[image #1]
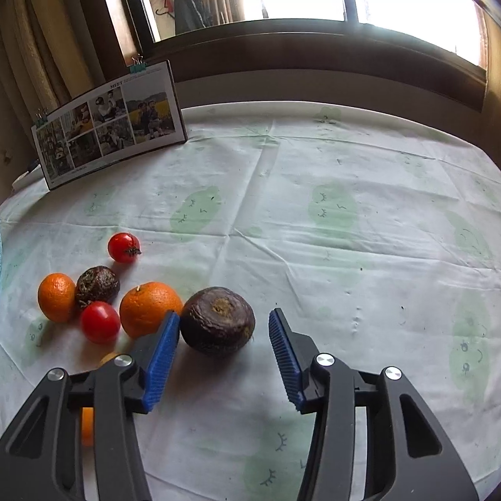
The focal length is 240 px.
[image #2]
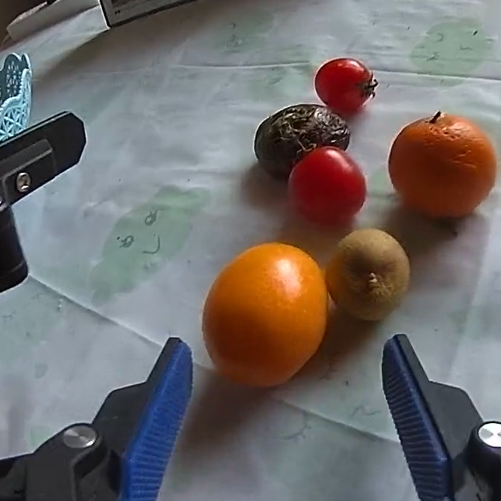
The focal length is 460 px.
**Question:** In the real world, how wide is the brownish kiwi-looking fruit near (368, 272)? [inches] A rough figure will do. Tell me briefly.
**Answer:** Just about 1 inch.

